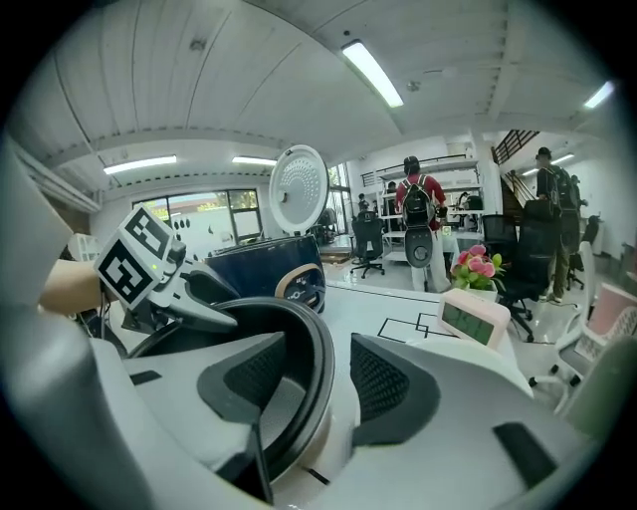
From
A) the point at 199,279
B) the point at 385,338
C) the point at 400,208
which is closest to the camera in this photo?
the point at 199,279

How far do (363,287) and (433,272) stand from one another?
1701 mm

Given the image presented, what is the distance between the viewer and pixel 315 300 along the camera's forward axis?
11.95 inches

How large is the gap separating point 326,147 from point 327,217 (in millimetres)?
2654

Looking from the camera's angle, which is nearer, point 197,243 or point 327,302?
point 327,302

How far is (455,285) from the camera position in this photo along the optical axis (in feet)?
0.87

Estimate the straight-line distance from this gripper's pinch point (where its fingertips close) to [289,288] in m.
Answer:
0.16

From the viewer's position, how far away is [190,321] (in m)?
0.14

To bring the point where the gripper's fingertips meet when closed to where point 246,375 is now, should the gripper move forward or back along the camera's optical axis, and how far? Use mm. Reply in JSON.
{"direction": "back", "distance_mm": 47}

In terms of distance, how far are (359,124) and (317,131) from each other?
0.81m

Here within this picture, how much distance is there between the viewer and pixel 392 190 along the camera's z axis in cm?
301.3

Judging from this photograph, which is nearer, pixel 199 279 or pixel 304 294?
pixel 199 279

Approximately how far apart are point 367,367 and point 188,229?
15.482 feet

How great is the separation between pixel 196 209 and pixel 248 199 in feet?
5.07

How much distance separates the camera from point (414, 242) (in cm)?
149.3

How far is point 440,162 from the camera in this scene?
74.59 inches

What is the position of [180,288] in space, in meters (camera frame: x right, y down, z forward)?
(-0.176, 0.036, 0.150)

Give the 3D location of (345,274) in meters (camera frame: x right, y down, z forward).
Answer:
(0.529, 0.290, 2.958)

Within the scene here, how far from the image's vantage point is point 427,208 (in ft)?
4.31

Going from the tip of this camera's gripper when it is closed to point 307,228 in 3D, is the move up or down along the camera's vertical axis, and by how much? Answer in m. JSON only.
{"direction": "up", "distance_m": 0.143}

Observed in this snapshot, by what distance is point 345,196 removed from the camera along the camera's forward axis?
16.922ft

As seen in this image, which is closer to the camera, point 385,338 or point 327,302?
point 385,338

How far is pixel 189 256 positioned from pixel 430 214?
4.94m

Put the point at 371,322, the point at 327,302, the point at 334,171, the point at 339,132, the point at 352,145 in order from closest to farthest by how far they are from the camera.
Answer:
1. the point at 371,322
2. the point at 327,302
3. the point at 339,132
4. the point at 352,145
5. the point at 334,171

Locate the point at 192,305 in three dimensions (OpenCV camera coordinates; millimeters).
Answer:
(-154, 55, 147)

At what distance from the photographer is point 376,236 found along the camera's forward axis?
2445mm

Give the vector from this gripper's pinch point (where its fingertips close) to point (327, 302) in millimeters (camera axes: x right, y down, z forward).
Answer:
(34, 79, 353)
